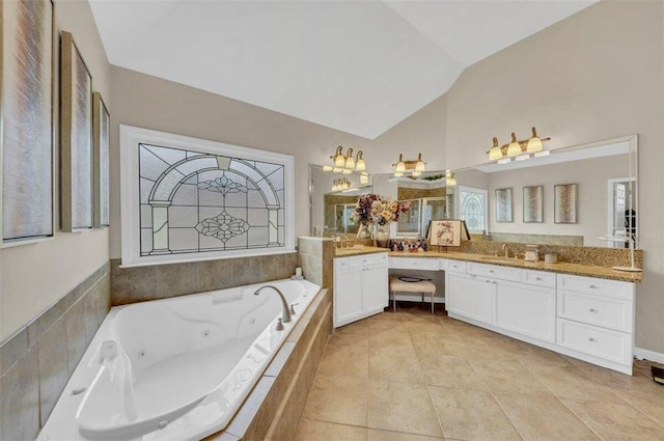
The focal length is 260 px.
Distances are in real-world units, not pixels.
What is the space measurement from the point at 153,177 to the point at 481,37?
3800 mm

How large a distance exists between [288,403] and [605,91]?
3.80 m

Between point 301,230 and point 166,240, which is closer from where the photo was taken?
point 166,240

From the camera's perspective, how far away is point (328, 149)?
3.57 m

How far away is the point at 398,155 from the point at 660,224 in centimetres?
271

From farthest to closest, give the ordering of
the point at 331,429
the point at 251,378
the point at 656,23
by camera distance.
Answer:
the point at 656,23 → the point at 331,429 → the point at 251,378

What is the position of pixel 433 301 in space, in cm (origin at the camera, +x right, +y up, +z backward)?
(137, -110, -352)

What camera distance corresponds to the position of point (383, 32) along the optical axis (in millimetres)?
2623

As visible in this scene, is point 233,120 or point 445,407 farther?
point 233,120

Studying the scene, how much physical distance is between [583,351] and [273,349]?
8.97ft

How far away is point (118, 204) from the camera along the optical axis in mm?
2162

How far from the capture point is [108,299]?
2.03 metres

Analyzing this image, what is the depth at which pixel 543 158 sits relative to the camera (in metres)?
2.91

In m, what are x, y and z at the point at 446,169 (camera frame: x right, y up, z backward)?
(1.65, 0.73, -3.73)

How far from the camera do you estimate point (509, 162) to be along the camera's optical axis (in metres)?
3.16

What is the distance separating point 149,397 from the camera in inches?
67.4

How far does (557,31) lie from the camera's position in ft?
9.01

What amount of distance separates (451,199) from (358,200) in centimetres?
131

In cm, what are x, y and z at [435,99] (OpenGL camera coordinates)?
(150, 176, -377)

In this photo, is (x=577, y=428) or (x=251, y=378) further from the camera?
(x=577, y=428)

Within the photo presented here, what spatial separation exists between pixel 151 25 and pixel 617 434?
418 centimetres

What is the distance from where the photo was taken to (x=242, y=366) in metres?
1.32

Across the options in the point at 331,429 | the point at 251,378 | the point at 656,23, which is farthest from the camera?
the point at 656,23
